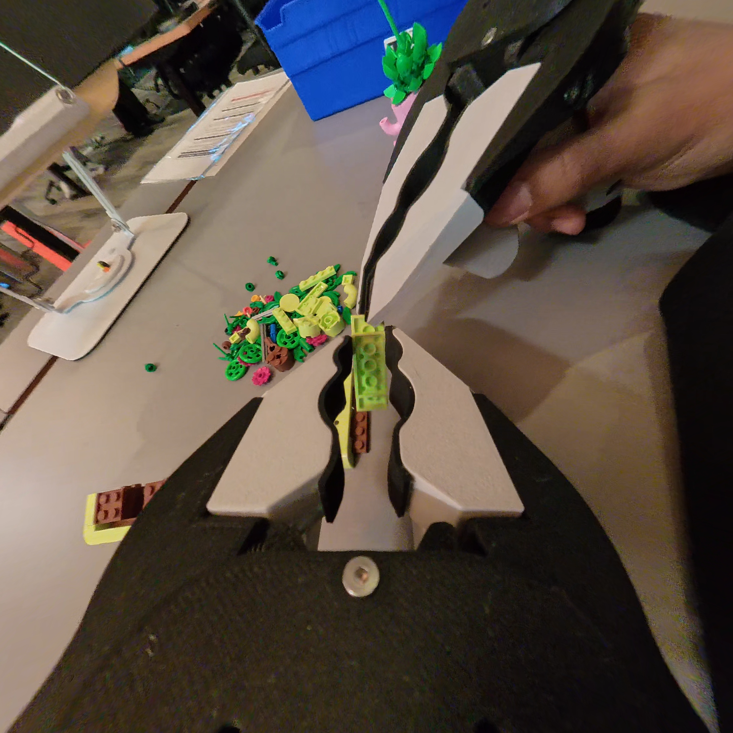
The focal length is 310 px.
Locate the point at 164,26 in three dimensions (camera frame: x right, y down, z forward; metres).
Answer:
(-1.057, -1.775, 1.607)

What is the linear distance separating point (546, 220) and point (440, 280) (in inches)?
2.77

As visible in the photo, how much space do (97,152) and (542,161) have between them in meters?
5.860

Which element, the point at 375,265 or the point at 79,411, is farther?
the point at 79,411

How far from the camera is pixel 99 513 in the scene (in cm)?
16.5

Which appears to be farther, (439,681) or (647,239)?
(647,239)

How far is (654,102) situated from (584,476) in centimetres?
14.3

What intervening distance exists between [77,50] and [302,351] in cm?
34.6

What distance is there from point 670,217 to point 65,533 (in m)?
0.446

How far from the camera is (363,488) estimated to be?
16.5 centimetres

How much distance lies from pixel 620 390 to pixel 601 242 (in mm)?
96

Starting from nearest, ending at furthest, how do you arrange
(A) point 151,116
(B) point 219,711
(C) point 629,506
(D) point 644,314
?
(B) point 219,711 < (C) point 629,506 < (D) point 644,314 < (A) point 151,116

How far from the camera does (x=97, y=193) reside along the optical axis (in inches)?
14.24

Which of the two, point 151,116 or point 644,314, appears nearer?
point 644,314

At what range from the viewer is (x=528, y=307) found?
0.590 feet

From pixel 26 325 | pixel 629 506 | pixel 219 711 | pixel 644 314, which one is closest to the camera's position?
pixel 219 711

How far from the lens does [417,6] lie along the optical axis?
296mm

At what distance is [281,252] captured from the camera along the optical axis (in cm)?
29.4

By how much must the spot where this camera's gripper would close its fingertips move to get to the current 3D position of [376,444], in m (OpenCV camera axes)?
(0.006, 0.058, 0.021)

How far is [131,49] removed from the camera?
68.74 inches

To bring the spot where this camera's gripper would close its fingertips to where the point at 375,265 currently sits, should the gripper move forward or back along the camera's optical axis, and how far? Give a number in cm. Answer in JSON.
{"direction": "back", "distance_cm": 1.8}

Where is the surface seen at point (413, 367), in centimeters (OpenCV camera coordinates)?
(1.7, 0.0, 10.8)

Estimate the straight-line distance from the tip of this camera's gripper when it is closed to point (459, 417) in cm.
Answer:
7.6

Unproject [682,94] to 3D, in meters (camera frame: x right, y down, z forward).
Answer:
(0.108, -0.093, 0.105)

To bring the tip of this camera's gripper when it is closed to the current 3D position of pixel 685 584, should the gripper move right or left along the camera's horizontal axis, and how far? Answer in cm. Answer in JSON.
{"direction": "right", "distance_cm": 11.4}

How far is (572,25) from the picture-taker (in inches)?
3.56

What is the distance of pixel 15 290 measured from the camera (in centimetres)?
269.4
